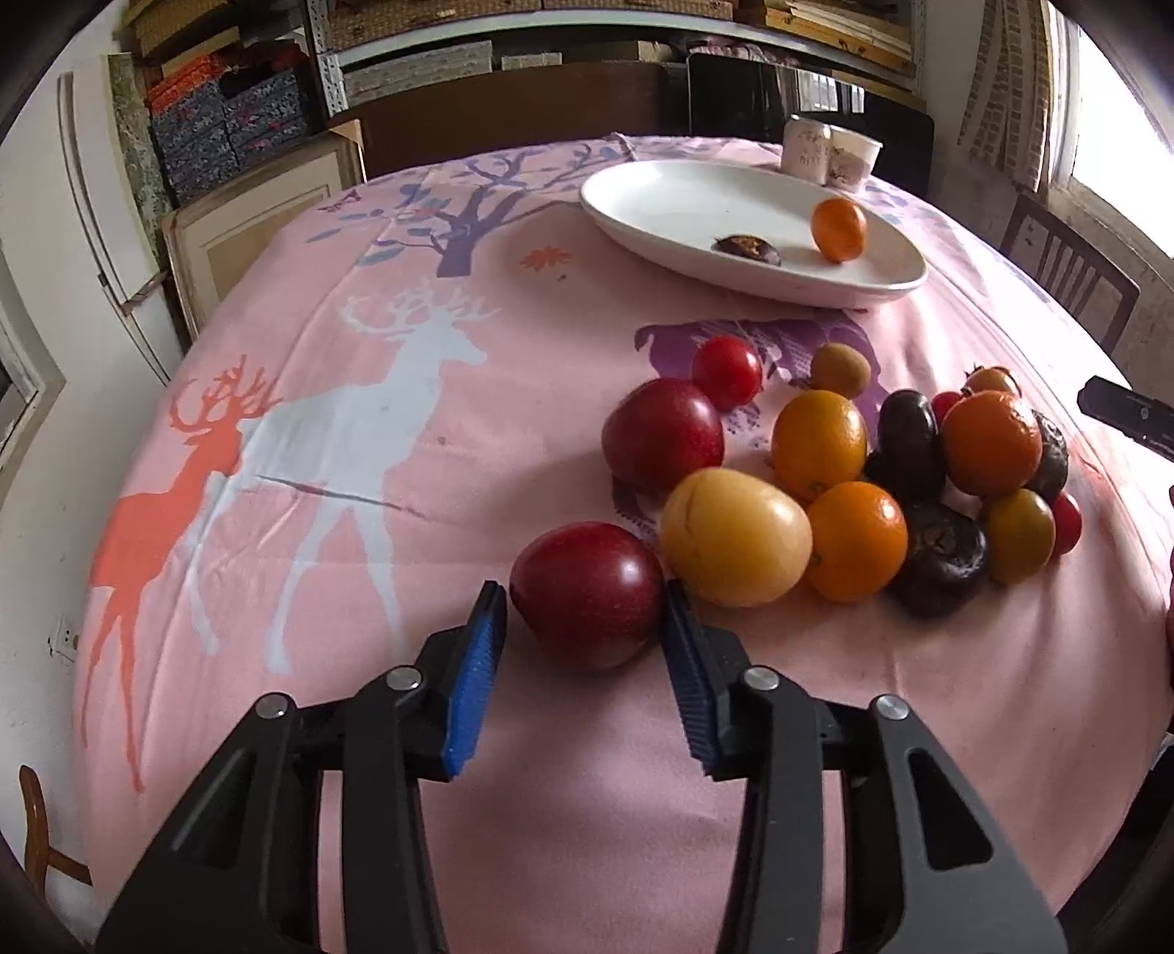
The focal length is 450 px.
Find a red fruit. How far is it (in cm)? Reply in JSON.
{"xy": [588, 588], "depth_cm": 10.1}
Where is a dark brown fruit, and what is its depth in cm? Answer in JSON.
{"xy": [947, 564], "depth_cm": 10.8}
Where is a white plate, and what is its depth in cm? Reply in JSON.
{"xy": [666, 210], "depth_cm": 30.2}
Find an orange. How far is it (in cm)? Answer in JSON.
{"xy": [858, 525], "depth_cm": 10.8}
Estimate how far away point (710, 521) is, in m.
0.10
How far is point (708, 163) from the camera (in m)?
0.33
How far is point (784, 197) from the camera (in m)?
0.32
